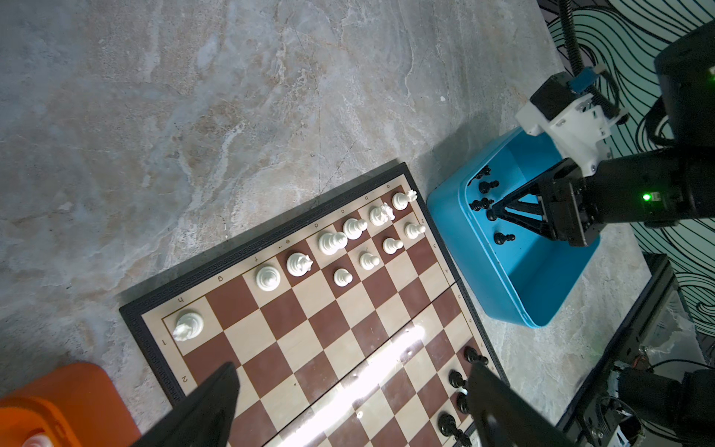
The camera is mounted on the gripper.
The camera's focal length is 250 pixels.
- depth of pixel [385, 108]: 30.8 cm
- depth to pixel [286, 377]: 21.8 cm
- pixel [385, 108] → pixel [262, 69] length: 14.3 cm
- pixel [228, 37] z-depth: 25.0 cm
- nearest pick (pixel [400, 59], pixel [262, 69]): pixel [262, 69]
- farther from viewpoint pixel [604, 295] vs pixel [341, 268]: pixel [604, 295]
